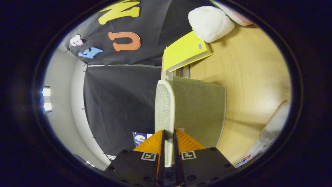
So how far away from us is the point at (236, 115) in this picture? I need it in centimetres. Roughly 15.3 cm from the viewpoint.
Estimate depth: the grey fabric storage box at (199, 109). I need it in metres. About 0.160 m.
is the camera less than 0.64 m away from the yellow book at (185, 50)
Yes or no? Yes.
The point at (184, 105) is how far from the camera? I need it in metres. Estimated at 0.149 m.
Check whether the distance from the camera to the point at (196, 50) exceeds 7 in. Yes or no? Yes.
